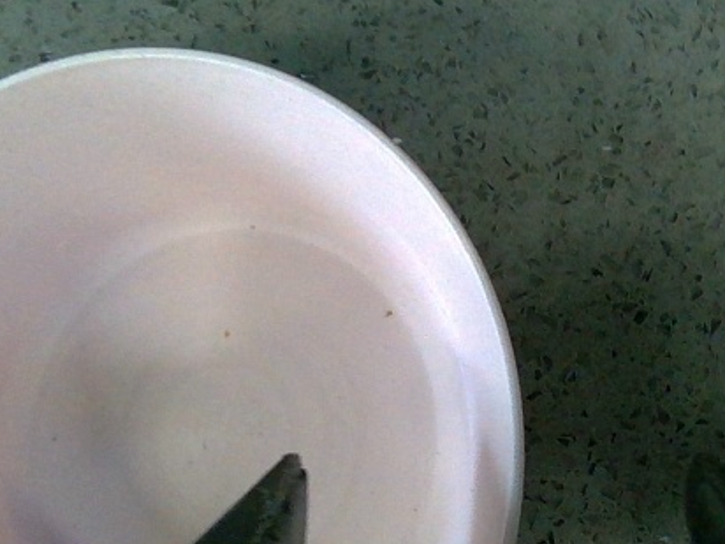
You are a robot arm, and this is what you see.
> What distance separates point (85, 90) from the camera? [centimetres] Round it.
Looks like 11 cm.
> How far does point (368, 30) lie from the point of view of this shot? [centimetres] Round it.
The depth is 16 cm.
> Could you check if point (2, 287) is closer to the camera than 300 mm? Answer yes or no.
Yes.
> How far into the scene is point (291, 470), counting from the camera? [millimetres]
It's about 96 mm away.
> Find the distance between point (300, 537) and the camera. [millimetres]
The depth is 92 mm.
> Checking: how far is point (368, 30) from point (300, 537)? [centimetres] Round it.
About 11 cm, straight-line.
